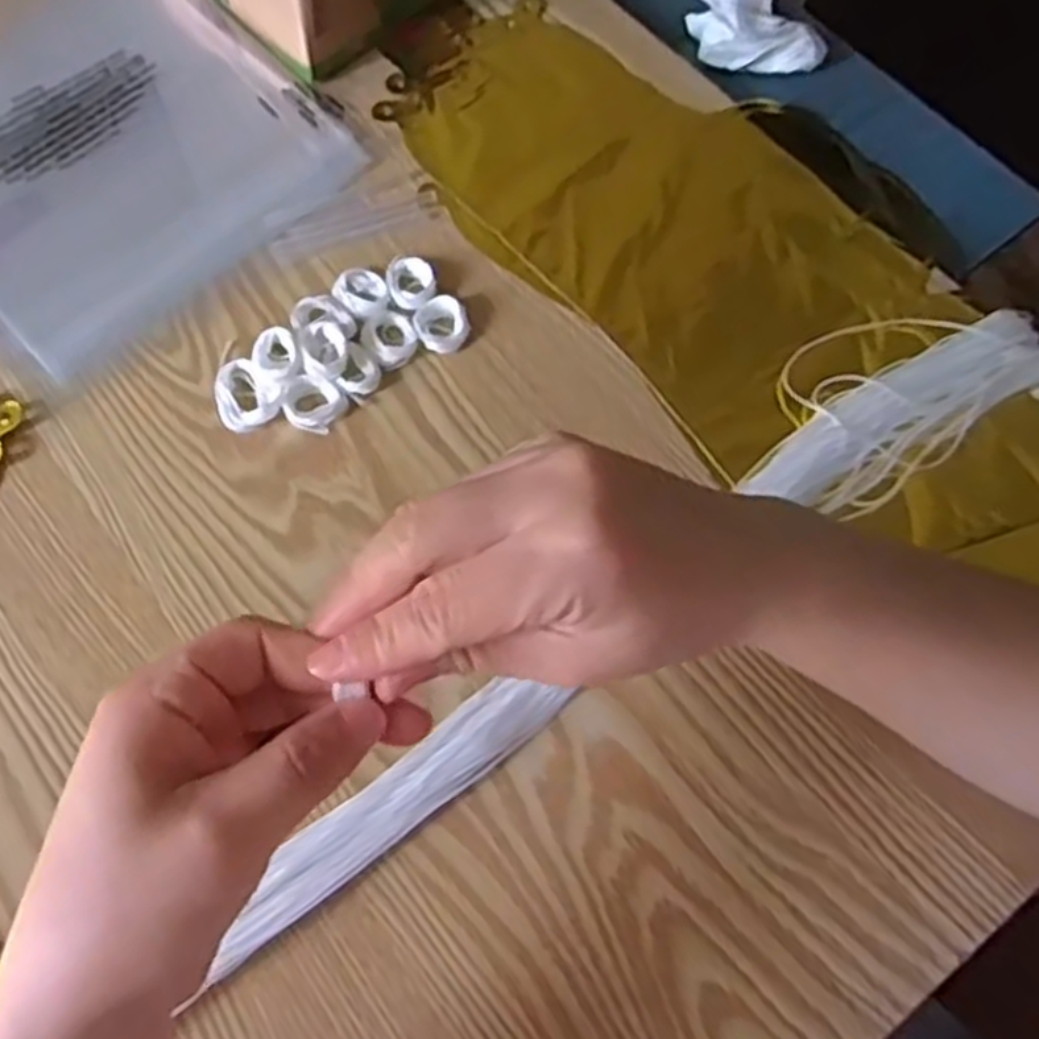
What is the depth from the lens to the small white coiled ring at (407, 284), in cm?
48.7
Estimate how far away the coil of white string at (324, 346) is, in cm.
46.7
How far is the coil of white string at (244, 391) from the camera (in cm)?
46.8
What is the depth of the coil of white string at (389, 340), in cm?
47.8
